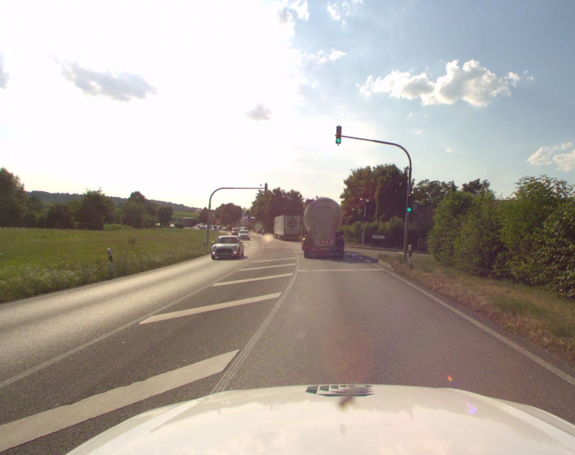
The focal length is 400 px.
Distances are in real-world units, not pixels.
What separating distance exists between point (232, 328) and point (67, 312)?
391 cm

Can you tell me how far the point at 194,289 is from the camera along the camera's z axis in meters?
11.7

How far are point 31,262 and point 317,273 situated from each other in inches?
408

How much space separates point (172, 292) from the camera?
11276 millimetres

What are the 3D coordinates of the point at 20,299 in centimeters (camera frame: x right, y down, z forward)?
(-638, 174, 1064)

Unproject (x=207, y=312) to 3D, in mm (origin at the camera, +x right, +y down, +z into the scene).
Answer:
(-1511, 1650, 8166)

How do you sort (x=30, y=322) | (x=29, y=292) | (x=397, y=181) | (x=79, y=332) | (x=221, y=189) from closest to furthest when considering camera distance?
(x=79, y=332), (x=30, y=322), (x=29, y=292), (x=221, y=189), (x=397, y=181)

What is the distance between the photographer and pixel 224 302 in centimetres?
918

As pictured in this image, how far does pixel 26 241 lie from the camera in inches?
986

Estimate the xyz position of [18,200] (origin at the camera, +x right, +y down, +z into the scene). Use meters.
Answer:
(-42.43, -4.20, 70.23)

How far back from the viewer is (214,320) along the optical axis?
7290 mm

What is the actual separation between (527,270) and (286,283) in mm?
7182

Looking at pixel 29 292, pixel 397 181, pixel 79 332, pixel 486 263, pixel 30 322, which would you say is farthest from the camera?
pixel 397 181

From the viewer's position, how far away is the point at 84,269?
560 inches

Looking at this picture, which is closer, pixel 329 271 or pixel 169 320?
pixel 169 320

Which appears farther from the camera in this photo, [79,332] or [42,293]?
[42,293]

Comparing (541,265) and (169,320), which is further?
(541,265)

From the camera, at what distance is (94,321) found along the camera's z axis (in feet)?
25.0

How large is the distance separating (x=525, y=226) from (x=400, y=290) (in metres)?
4.55

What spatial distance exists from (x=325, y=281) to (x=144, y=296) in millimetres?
5306

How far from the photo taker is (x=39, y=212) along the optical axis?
8033 cm

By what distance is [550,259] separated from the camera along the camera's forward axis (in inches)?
414

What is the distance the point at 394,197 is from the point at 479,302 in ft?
132
